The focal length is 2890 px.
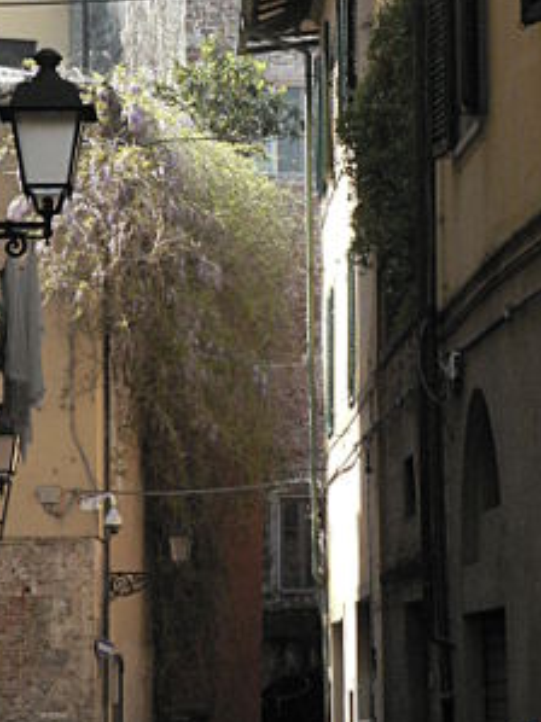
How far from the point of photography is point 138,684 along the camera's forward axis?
40166mm

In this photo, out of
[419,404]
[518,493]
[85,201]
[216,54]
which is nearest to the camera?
[518,493]

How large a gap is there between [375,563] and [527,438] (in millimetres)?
9342

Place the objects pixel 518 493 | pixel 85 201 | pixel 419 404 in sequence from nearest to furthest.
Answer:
pixel 518 493 → pixel 419 404 → pixel 85 201

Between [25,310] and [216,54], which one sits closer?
[25,310]

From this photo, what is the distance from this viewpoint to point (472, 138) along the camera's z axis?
17272mm

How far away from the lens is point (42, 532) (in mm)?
36793

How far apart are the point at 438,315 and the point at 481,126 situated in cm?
266

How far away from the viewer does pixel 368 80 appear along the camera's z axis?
20.8 metres

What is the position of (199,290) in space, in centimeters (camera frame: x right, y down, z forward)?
(-95, -93, 3845)

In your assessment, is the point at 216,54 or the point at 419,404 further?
the point at 216,54

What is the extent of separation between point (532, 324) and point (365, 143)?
18.0 feet

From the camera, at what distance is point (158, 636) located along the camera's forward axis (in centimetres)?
4207

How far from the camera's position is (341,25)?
1021 inches

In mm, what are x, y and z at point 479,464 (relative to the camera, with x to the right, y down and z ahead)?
(1330, 661, 18470)

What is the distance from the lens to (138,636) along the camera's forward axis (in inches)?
1581

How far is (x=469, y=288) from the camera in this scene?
1764 centimetres

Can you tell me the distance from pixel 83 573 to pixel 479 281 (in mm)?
20030

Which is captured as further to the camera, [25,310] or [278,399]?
[278,399]

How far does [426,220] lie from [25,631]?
18.2m

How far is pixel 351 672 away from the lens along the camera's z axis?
2892 centimetres

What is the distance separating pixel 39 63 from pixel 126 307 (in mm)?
26785

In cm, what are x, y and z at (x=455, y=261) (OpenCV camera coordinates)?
(119, -64, 1865)
